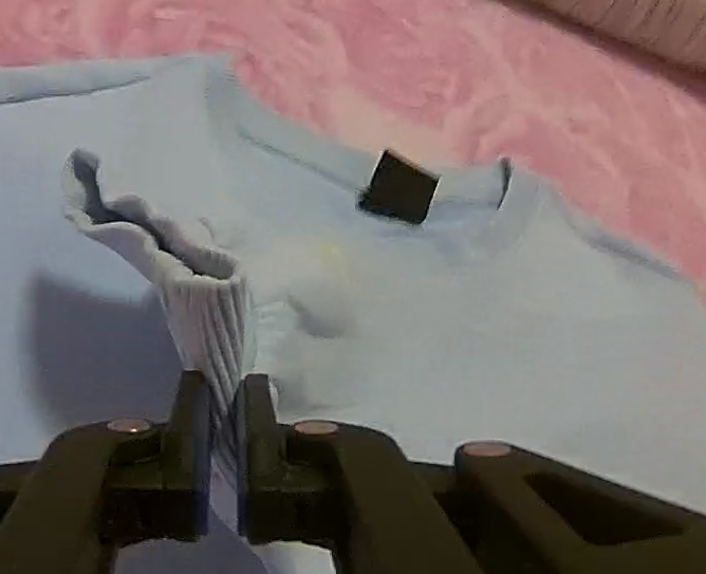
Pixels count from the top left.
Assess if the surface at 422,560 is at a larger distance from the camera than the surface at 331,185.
no

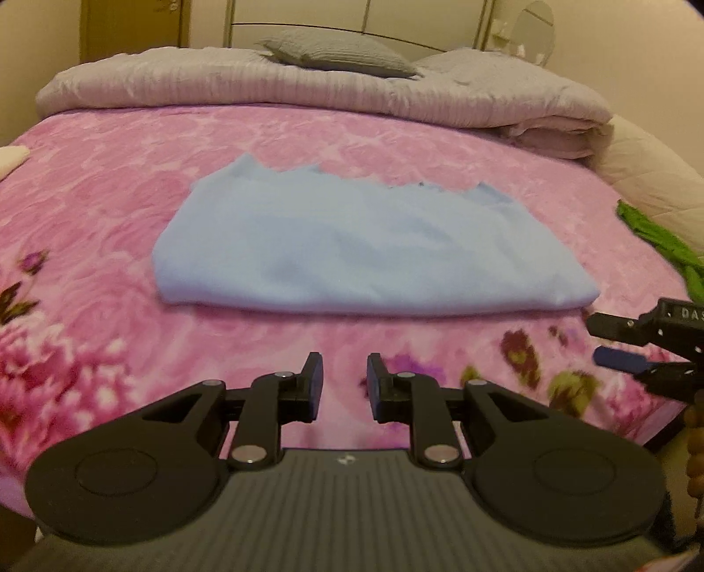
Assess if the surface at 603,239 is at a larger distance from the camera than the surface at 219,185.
yes

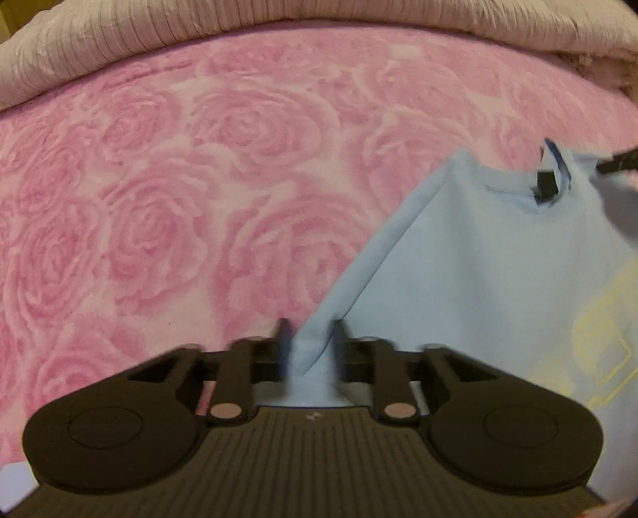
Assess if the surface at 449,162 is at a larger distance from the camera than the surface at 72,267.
yes

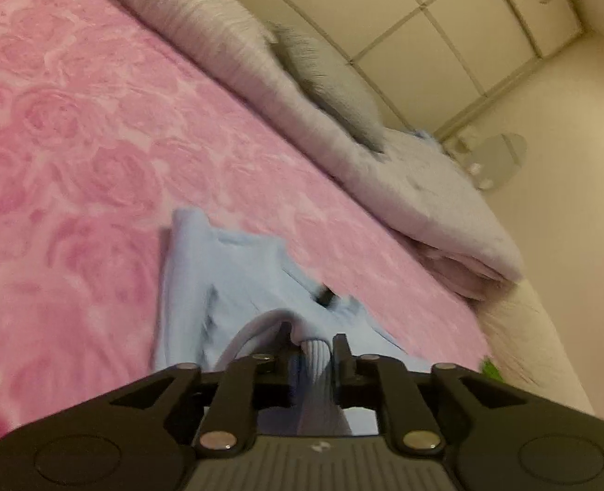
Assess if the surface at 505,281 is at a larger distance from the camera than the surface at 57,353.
yes

